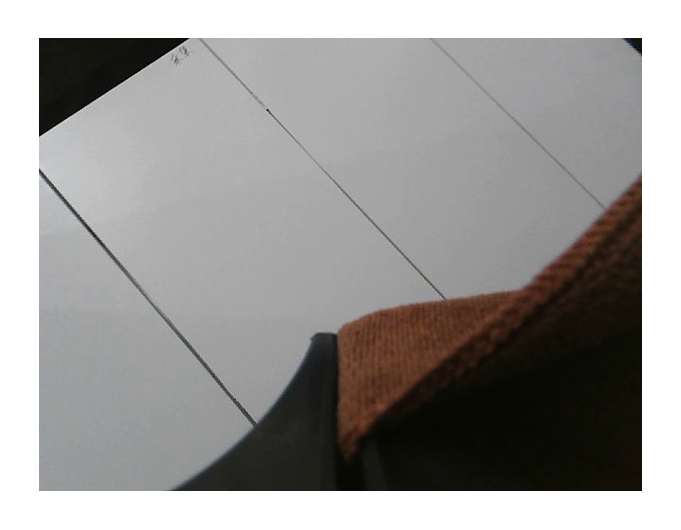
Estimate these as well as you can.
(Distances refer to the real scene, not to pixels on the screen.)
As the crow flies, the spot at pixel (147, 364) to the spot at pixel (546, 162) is 649 mm.
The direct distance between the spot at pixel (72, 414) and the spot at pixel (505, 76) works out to 793 mm.
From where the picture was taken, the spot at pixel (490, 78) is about 774 mm away.
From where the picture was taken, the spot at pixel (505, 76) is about 780 mm away.
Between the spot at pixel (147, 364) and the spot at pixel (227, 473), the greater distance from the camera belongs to the spot at pixel (147, 364).
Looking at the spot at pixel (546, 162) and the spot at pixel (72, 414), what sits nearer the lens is the spot at pixel (72, 414).
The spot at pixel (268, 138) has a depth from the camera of 686 mm.
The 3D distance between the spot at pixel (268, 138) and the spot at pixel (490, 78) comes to 384 mm.
